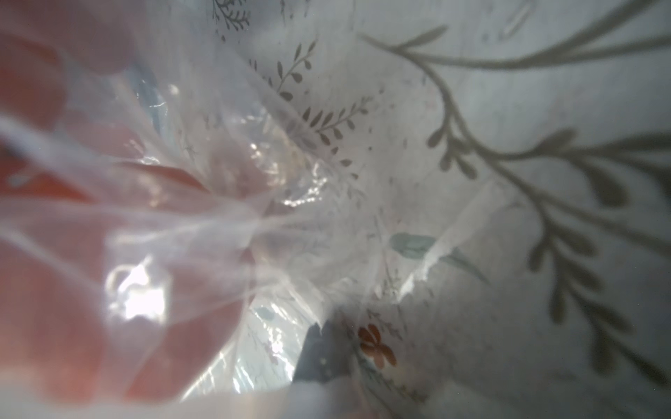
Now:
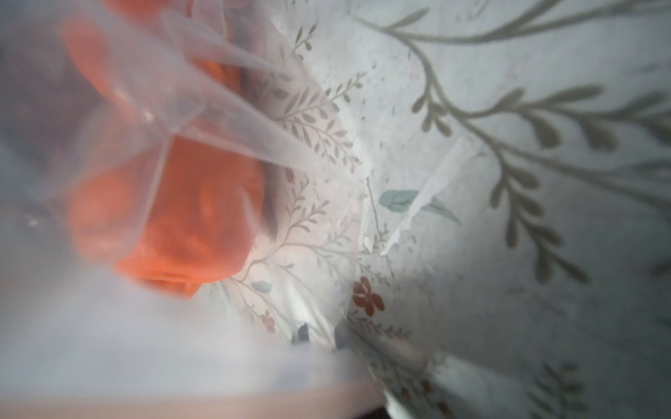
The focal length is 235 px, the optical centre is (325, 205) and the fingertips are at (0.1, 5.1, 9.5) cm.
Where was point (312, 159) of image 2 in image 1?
[314, 187]
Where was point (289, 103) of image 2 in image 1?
[289, 125]
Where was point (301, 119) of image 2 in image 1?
[301, 143]
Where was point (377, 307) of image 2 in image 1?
[388, 361]
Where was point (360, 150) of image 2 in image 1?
[367, 184]
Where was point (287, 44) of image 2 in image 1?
[285, 61]
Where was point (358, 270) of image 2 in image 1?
[365, 315]
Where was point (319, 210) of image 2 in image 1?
[322, 243]
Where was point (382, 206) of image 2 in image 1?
[393, 249]
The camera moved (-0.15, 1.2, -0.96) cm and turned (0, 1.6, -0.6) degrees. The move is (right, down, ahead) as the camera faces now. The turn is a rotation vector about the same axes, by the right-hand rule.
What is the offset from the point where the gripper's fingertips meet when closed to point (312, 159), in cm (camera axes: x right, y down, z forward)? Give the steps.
Same point in image 1: (314, 187)
Lens distortion: small
Corrected for the turn = (314, 187) rotated by (0, -1.6, 0.6) degrees = (308, 187)
Shift in y = 187 - 159 = 28 px
Pixels from centre = 187 - 205 = -18 px
Depth = (focal length * move down - pixels from centre * move ahead) / shift = (235 * 1.2 - (-18) * (-0.96)) / 28 = (282 - 17.28) / 28 = 264.72 / 28 = 9.5 cm
Right of the camera ~ -0.5 cm
Down from the camera ~ -1.7 cm
From the fingertips = (right, down, depth) - fingertips = (-0.5, -1.7, 9.5) - (0.1, 5.1, 9.5) = (-0.6, -6.8, 0.0) cm
Between the fingers? no
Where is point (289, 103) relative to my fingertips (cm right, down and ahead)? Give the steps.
Same point in image 1: (289, 125)
Lens distortion: small, but non-square pixels can throw off triangulation
Estimated depth ~ 10.8 cm
Right of the camera ~ -1.6 cm
Down from the camera ~ -4.4 cm
From the fingertips = (right, down, depth) - fingertips = (-1.6, -4.4, 10.8) - (0.1, 5.1, 9.5) = (-1.7, -9.5, 1.3) cm
Between the fingers? no
